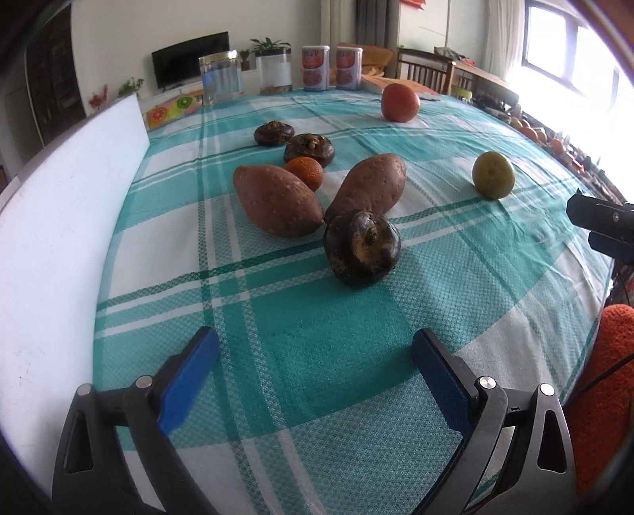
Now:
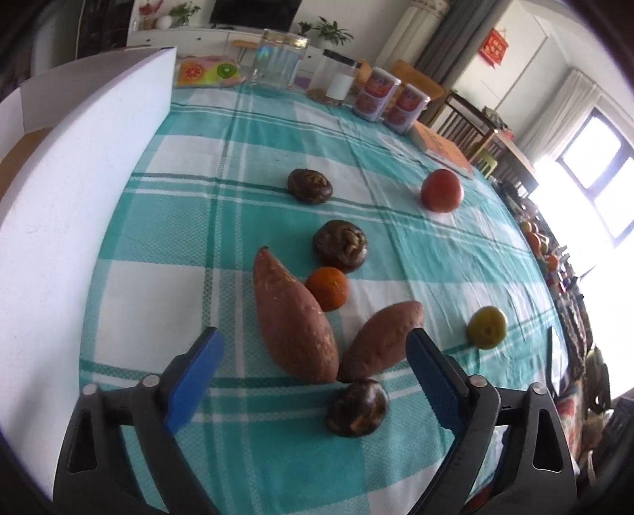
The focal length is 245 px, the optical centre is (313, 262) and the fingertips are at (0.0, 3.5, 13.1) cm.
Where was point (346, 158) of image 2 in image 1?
[305, 115]
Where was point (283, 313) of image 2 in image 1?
[253, 180]
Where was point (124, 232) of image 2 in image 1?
[131, 212]
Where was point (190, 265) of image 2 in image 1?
[186, 205]
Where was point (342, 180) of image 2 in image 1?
[304, 126]
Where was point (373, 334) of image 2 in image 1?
[351, 177]
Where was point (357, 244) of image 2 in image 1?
[318, 140]
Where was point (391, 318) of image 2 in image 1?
[361, 164]
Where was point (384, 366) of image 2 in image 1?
[371, 198]
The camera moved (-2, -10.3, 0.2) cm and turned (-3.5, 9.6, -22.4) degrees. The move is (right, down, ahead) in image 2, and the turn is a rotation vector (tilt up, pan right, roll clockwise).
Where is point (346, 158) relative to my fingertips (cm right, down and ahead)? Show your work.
Match in image 1: (305, 115)
Lens distortion: too large to triangulate
Depth by eye ~ 31.7 cm
Right of the camera ~ 4.6 cm
Down from the camera ~ -14.4 cm
From the fingertips = (right, down, depth) - fingertips = (4.6, -14.4, 31.7) - (0.0, 3.5, 13.1) = (4.6, -17.9, 18.6) cm
Between the fingers? no
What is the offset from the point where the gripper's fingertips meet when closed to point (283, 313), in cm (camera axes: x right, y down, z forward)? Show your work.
Match in image 1: (253, 180)
Lens distortion: small
Without the rotation = (253, 180) rotated by (3.5, -9.6, 22.4) degrees = (249, 133)
Shift in y = 133 - 313 = -180 px
Pixels from centre = 133 - 262 = -129 px
Depth = (focal length * move down - pixels from centre * move ahead) / shift = (245 * (-10.3) - (-129) * 0.2) / (-180) = (-2523.5 - (-25.8)) / (-180) = -2497.7 / (-180) = 13.9 cm
Right of the camera = (x - centre x) * depth / focal length = (283 - 313) * 13.9 / 245 = -1.7 cm
Down from the camera = (y - centre y) * depth / focal length = (313 - 262) * 13.9 / 245 = 2.9 cm
From the fingertips = (right, down, depth) - fingertips = (-1.7, 2.9, 13.9) - (0.0, 3.5, 13.1) = (-1.7, -0.6, 0.8) cm
Between the fingers? maybe
